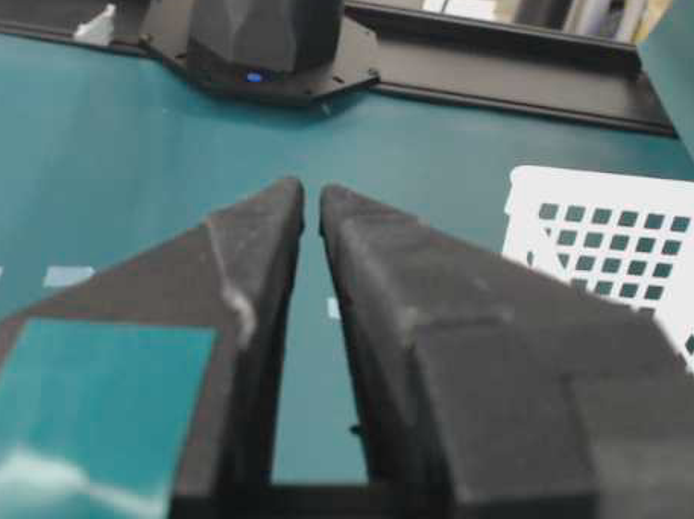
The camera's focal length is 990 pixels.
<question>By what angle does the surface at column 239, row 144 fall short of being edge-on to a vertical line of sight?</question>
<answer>Approximately 90 degrees.</answer>
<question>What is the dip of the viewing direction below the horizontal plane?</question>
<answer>Approximately 36 degrees.</answer>
